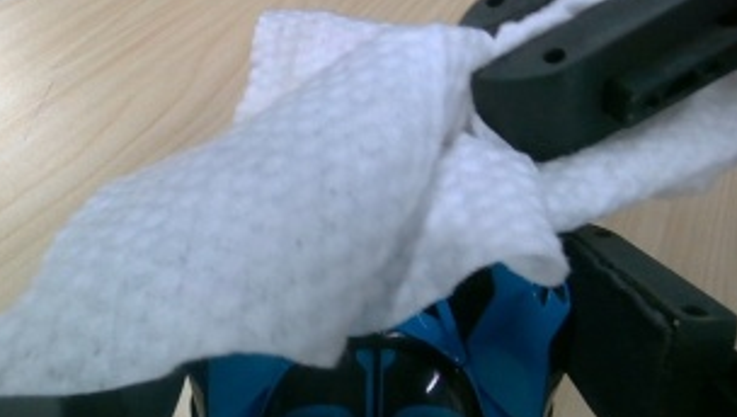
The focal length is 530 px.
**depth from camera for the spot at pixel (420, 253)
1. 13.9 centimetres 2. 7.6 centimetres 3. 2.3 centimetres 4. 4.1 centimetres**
2

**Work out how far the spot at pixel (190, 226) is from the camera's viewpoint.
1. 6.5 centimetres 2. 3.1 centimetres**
1

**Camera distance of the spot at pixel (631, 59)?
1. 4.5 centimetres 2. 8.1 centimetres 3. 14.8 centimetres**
2

